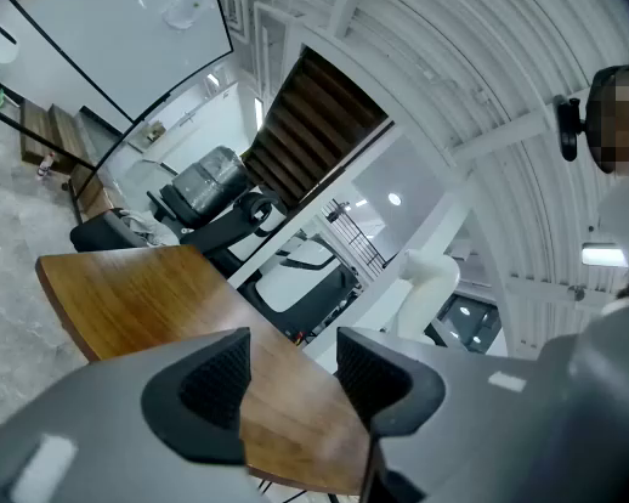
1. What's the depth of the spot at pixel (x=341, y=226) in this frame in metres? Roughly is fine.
roughly 7.0 metres
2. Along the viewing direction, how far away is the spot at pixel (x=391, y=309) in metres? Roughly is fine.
roughly 1.3 metres
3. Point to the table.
(x=140, y=292)
